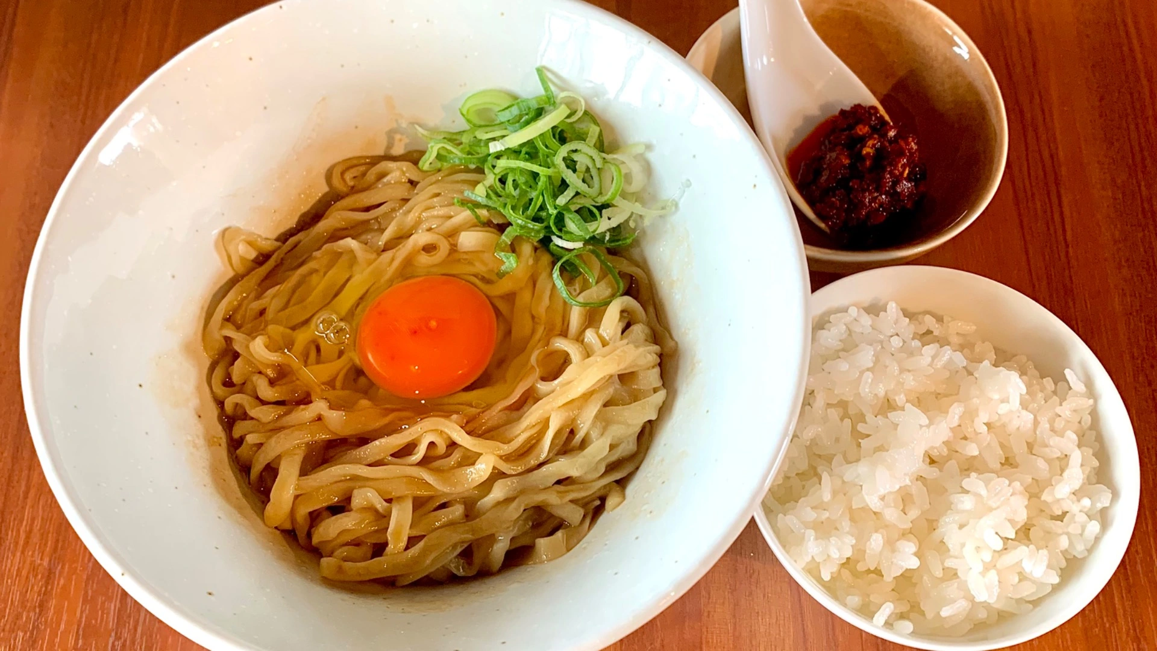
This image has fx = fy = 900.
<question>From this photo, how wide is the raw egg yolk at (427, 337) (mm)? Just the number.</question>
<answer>40</answer>
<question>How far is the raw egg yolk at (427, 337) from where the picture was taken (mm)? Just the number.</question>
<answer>255</answer>
